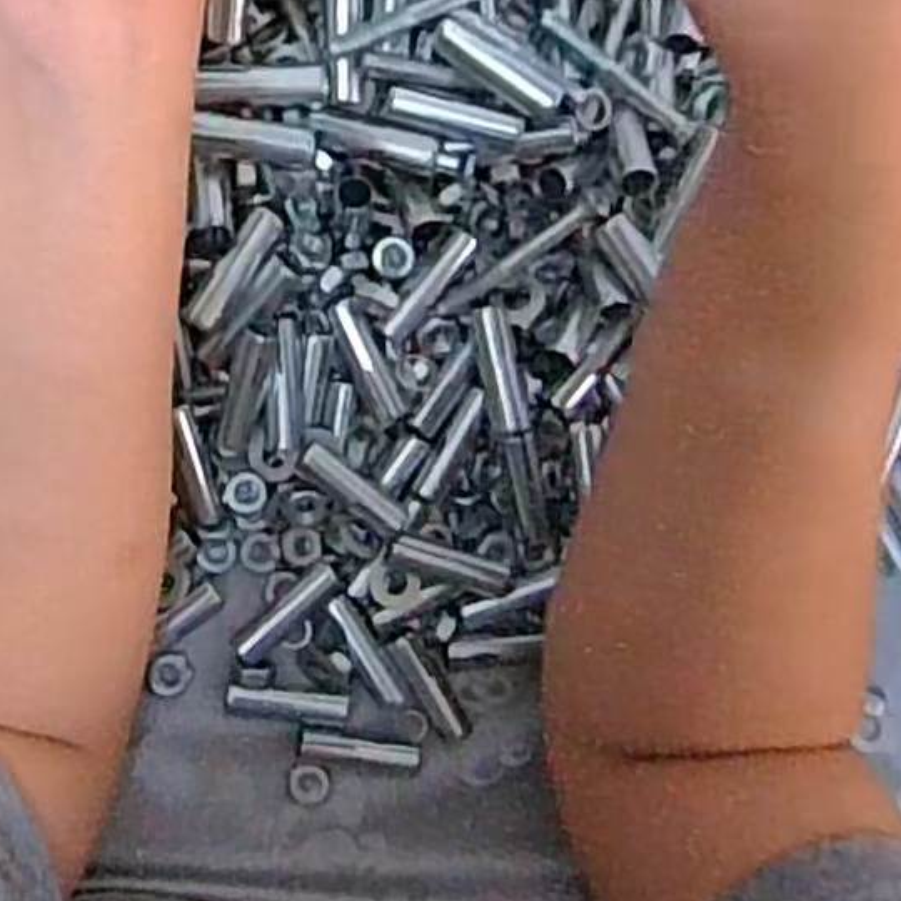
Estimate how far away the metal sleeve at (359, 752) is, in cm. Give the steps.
Edge pixels: (299, 743), (420, 759)
Actual size ≈ 3.9 cm
Apparent size = √((420 − 299)² + (759 − 743)²) = 122 px
Focal length ≈ 1180 px
Depth = focal length × actual size / apparent size = 1180 × 3.9 / 122 = 37.7 cm
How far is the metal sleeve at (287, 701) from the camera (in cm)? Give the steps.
Edge pixels: (225, 699), (349, 709)
Actual size ≈ 3.9 cm
Apparent size = √((349 − 225)² + (709 − 699)²) = 124 px
Depth = focal length × actual size / apparent size = 1180 × 3.9 / 124 = 37.1 cm
